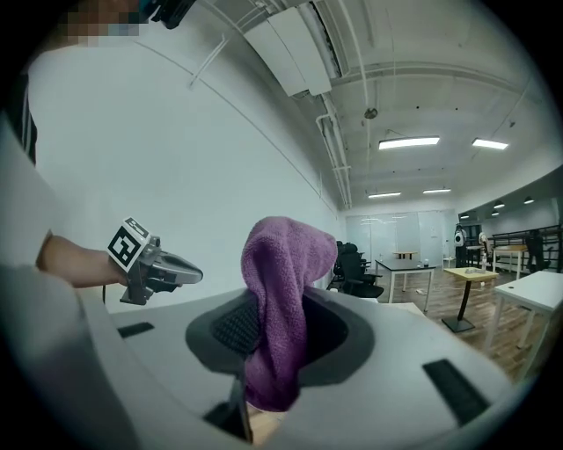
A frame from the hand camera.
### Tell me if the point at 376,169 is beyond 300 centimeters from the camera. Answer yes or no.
Yes

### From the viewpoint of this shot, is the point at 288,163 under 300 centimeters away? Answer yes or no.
Yes

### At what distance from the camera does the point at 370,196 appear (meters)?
4.164

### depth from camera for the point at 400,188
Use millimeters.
3805

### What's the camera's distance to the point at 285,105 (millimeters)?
1558

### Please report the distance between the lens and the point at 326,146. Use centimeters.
189.7

